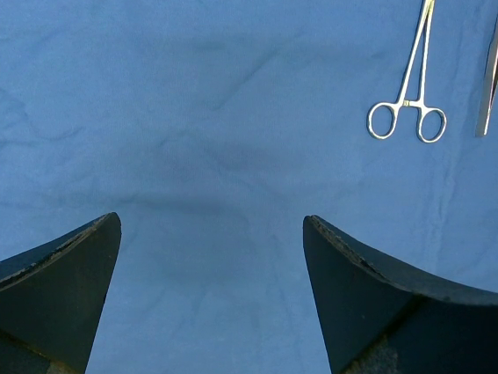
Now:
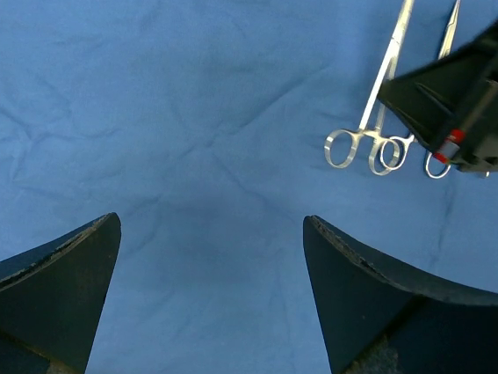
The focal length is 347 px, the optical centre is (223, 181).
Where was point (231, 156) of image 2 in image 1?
[208, 143]
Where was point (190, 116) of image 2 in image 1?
[158, 105]
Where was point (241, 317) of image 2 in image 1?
[239, 310]
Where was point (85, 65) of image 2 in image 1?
[35, 61]
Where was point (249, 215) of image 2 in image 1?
[234, 203]
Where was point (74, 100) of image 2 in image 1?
[28, 102]
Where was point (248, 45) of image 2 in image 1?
[212, 19]
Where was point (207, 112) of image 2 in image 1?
[176, 98]
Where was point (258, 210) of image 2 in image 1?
[244, 198]
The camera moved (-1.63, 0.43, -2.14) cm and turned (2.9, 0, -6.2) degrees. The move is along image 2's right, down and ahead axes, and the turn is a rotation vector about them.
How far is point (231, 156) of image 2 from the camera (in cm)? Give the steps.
Same point in image 1: (208, 143)
Lens distortion: small
Without the rotation = (208, 143) rotated by (-2.9, 0, 6.2) degrees = (211, 159)
Disparity in x = 211 - 231 = -20 px
Pixels from centre = 211 - 223 = -12 px
Depth = (focal length × move right - pixels from centre × move ahead) / disparity = (347 × (-1.63) - (-12) × (-2.14)) / (-20) = (-565.61 - 25.68) / (-20) = -591.29 / (-20) = 29.6 cm
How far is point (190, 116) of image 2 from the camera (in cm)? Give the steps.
Same point in image 1: (158, 105)
Lens distortion: small
Without the rotation = (158, 105) rotated by (-2.9, 0, 6.2) degrees = (166, 117)
Disparity in x = 166 - 190 = -24 px
Pixels from centre = 166 - 223 = -57 px
Depth = (focal length × move right - pixels from centre × move ahead) / disparity = (347 × (-1.63) - (-57) × (-2.14)) / (-24) = (-565.61 - 121.98) / (-24) = -687.59 / (-24) = 28.6 cm
